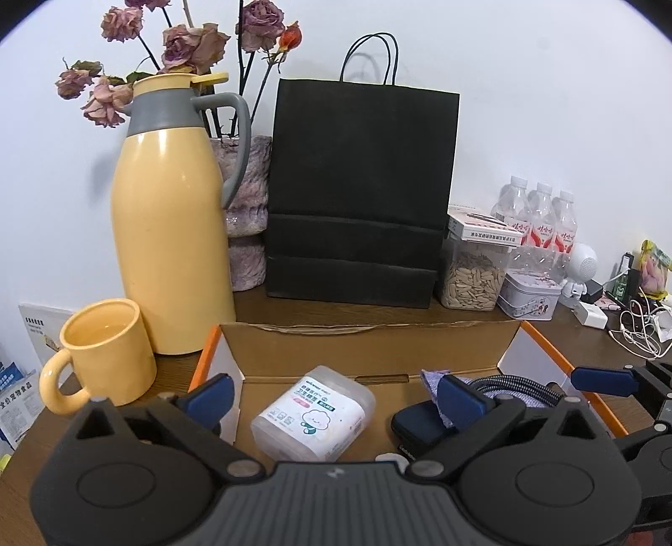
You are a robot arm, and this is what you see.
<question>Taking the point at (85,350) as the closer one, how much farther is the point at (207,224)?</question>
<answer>About 3.6 inches</answer>
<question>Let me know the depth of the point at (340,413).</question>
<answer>About 8.8 inches</answer>
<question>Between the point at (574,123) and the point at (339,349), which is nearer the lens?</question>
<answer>The point at (339,349)</answer>
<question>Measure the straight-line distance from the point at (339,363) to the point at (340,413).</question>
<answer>About 3.4 inches</answer>
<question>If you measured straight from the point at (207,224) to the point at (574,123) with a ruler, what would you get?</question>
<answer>About 26.8 inches</answer>
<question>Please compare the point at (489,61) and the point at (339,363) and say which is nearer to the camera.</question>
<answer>The point at (339,363)</answer>
